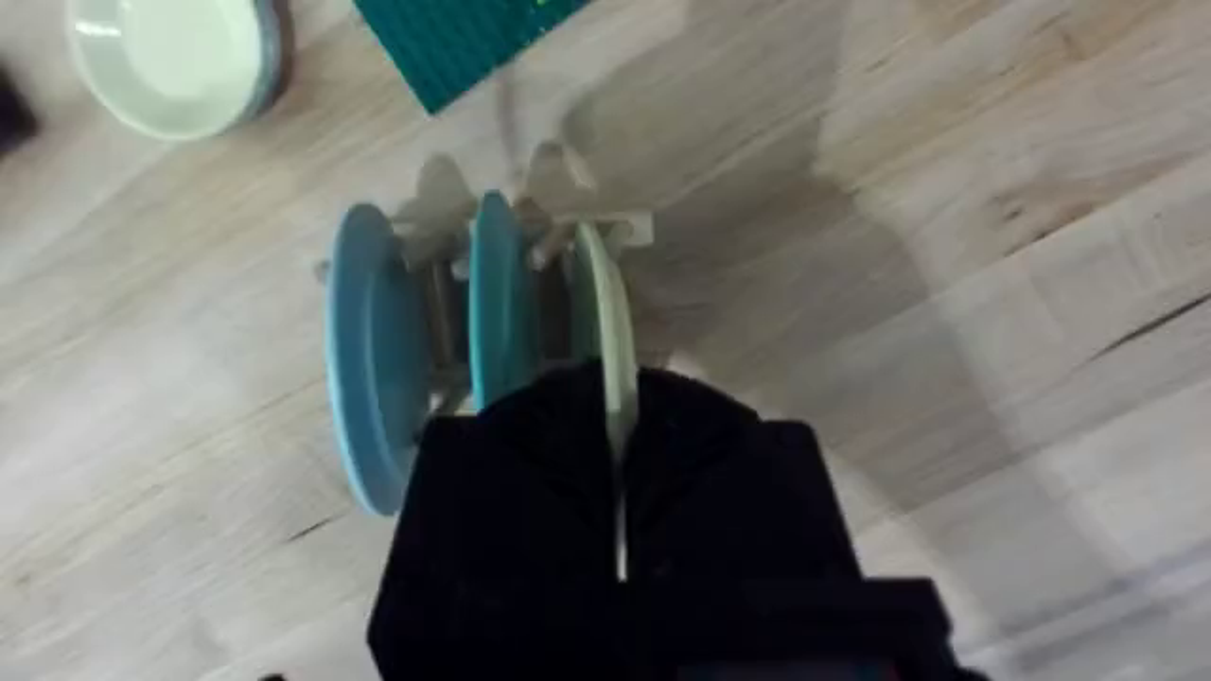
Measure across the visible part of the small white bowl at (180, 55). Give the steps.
Actual size ≈ 8.1 cm
Opposite edges: (78, 70), (286, 70)
Size in pixels = 286 − 78 = 208 px
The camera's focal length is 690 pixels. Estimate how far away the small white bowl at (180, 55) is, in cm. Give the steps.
Depth = focal length × actual size / size in pixels = 690 × 8.1 / 208 = 26.9 cm
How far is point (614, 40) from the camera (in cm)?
27.9
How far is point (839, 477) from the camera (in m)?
0.325
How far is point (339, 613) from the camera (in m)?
0.372
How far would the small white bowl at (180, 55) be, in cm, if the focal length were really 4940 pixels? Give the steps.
Depth = focal length × actual size / size in pixels = 4940 × 8.1 / 208 = 192.4 cm
